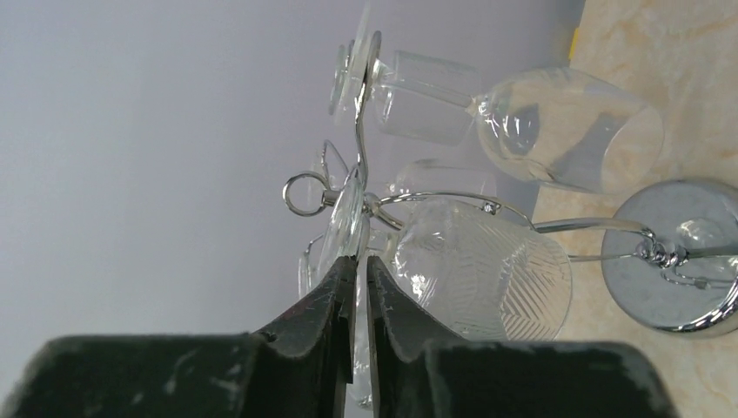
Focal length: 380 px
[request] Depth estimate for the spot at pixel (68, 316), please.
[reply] 0.526 meters
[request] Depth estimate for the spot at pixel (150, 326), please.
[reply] 0.550 meters
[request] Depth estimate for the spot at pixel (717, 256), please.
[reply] 0.308 meters
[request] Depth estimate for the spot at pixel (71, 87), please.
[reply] 0.486 meters
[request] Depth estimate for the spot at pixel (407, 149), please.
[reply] 0.590 meters
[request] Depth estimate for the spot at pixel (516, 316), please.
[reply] 0.176 meters
